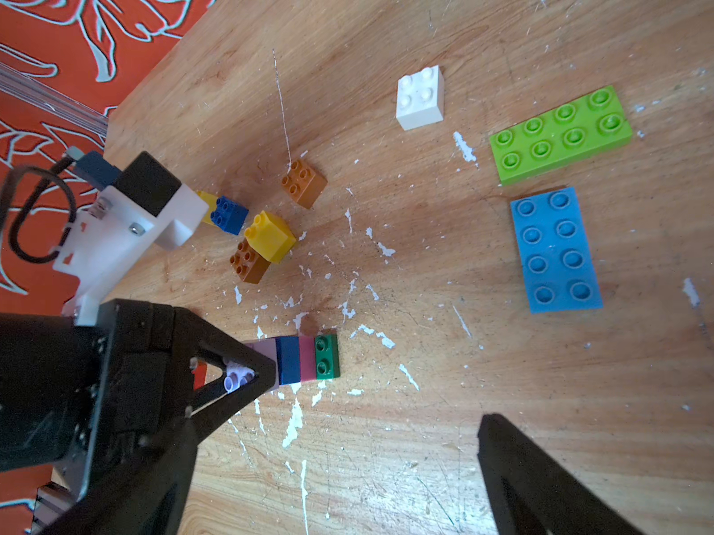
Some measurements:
Operator: farther from camera: point <667, 313> than point <109, 338>? Answer yes or no.
Robot: Yes
Operator: Point <678, 392> — depth?
Robot: 15.3 cm
Operator: Can you see whether point <298, 196> or point <424, 356> is farther from the camera?
Robot: Point <298, 196>
